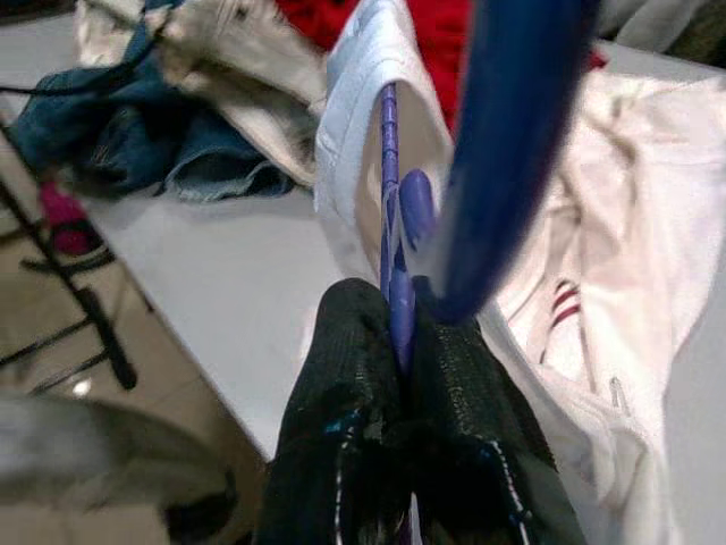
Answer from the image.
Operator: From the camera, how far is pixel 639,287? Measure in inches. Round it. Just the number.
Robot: 12
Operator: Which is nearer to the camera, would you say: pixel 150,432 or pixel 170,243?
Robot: pixel 170,243
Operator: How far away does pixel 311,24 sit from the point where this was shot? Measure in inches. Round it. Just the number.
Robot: 15
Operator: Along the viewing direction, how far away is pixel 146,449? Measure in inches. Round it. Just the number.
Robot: 20
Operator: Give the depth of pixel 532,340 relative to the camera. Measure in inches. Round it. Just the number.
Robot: 11
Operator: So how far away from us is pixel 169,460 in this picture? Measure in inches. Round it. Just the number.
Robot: 21
